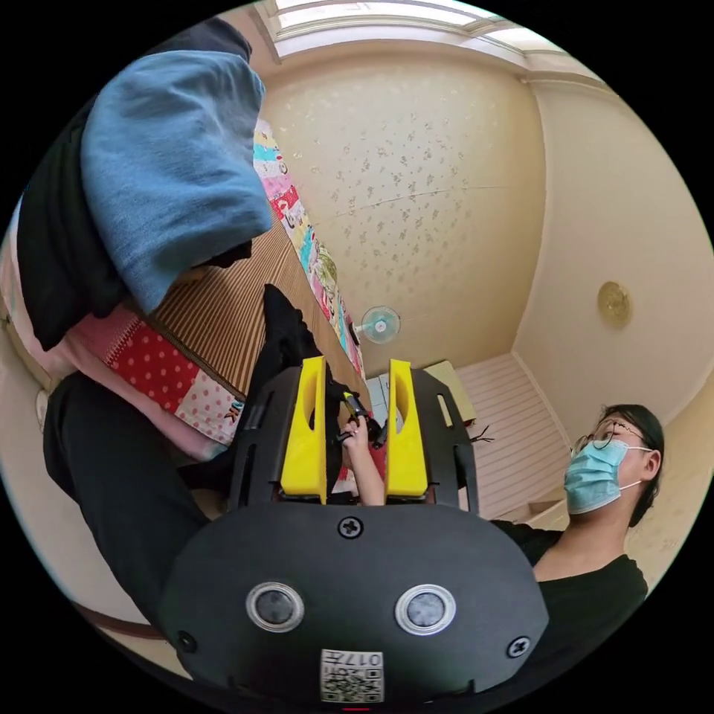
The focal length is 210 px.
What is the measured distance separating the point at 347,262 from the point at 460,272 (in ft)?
4.618

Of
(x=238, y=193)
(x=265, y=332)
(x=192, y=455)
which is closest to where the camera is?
(x=238, y=193)

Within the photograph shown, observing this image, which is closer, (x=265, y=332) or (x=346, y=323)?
(x=265, y=332)

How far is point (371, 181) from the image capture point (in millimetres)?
1518

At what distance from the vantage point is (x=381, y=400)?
125.53 inches

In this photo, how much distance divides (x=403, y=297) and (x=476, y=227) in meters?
1.243

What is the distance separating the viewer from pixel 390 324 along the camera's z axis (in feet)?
7.646

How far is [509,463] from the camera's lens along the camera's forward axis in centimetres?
259.0

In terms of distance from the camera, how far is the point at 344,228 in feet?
6.005

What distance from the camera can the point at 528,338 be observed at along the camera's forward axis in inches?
119.91

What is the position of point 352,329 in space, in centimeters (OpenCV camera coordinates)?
(-9.1, -39.1, 231.5)

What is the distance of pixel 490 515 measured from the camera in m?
2.258

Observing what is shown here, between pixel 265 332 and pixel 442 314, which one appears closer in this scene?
pixel 265 332

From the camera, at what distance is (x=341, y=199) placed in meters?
1.614

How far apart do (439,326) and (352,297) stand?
4.508ft

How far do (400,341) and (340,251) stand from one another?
5.049 ft

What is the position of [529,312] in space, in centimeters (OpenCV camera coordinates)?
(285.5, -88.5, 281.0)

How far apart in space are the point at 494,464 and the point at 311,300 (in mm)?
3402

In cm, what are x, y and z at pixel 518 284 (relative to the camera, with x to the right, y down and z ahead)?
(236.2, -119.7, 249.0)

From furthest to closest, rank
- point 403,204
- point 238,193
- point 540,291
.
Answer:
point 540,291 > point 403,204 > point 238,193

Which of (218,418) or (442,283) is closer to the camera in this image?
(218,418)

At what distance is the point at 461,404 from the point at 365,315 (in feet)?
6.407

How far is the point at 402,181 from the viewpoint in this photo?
60.12 inches
